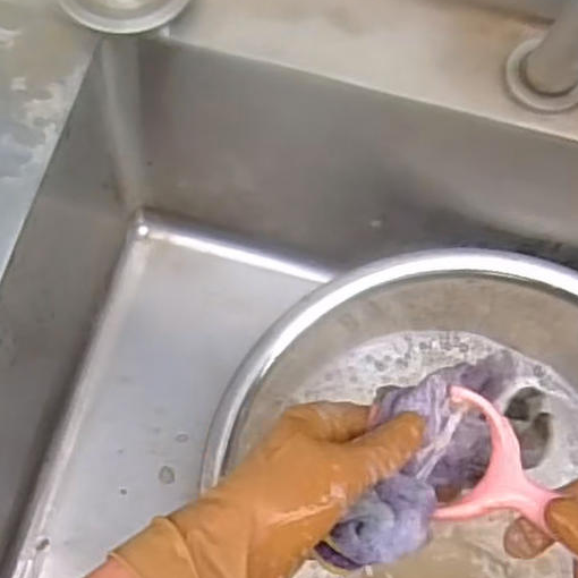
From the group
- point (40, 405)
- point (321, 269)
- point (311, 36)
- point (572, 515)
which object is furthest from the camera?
point (321, 269)

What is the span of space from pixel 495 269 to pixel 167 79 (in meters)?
0.253

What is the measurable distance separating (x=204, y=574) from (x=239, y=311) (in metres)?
0.379

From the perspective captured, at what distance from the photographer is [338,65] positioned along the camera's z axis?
509 millimetres

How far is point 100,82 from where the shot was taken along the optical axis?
1.676ft

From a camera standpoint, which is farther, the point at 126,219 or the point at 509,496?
the point at 126,219

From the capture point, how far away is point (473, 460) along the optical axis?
42.5 cm

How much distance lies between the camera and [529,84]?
500mm

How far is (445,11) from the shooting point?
51.1cm

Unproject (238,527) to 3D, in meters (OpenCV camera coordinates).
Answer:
(-0.021, 0.097, 0.339)

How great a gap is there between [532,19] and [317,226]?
0.730ft

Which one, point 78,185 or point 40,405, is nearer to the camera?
point 78,185

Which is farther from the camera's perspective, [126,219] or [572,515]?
[126,219]

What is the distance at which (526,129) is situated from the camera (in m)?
0.497

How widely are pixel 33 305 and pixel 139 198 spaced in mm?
184

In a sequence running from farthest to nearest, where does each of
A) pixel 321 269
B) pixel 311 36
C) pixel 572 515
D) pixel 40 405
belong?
1. pixel 321 269
2. pixel 40 405
3. pixel 311 36
4. pixel 572 515

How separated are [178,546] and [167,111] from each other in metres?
0.330

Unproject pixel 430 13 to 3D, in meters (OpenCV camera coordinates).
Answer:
(0.079, -0.157, 0.512)

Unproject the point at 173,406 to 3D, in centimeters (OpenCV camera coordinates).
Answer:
(-9.2, 9.4, 66.4)

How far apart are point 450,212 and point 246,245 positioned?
0.182m

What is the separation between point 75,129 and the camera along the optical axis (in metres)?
0.489

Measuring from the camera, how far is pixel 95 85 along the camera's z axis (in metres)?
0.508

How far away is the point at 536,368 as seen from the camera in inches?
25.78
